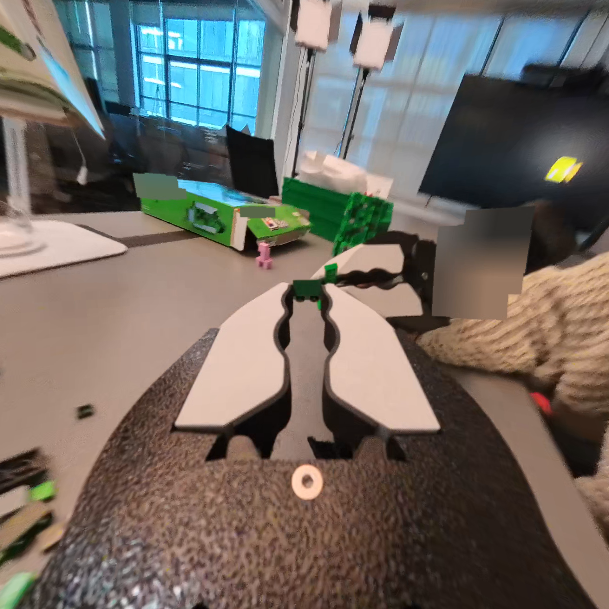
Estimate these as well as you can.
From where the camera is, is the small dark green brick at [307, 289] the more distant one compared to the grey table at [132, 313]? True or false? False
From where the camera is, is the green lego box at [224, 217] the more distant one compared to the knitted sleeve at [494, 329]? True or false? True
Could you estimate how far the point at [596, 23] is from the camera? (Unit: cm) The camera sees the point at [596, 23] at a depth of 260.4 cm.
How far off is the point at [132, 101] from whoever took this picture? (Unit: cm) Looking through the camera, the point at [132, 101] is about 457.5 cm away.
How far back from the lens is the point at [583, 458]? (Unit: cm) The point at [583, 458] appears at a camera distance of 24.9 cm.
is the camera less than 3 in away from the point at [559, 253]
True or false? False
